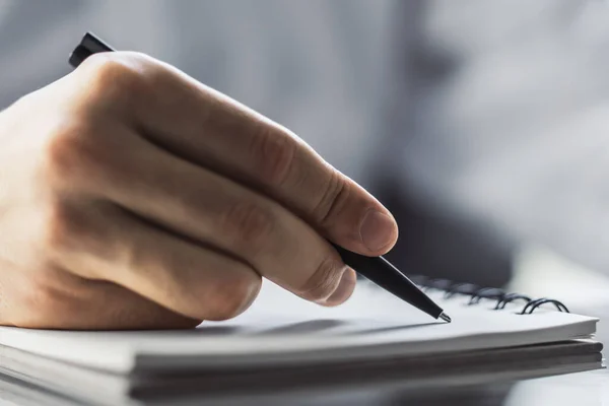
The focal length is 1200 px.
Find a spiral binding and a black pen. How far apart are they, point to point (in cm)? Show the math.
Spiral binding: at (484, 293), depth ≈ 43.1 cm
Black pen: at (349, 258), depth ≈ 33.5 cm
Difference in the image plane ≈ 5.5 cm
Depth difference = 43.1 − 33.5 = 9.6 cm
Total distance = √(difference in the image plane² + depth difference²) = √(5.5² + 9.6²) = 11.1 cm
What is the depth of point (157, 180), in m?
0.306
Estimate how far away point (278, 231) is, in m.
0.318
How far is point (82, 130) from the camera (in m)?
0.307
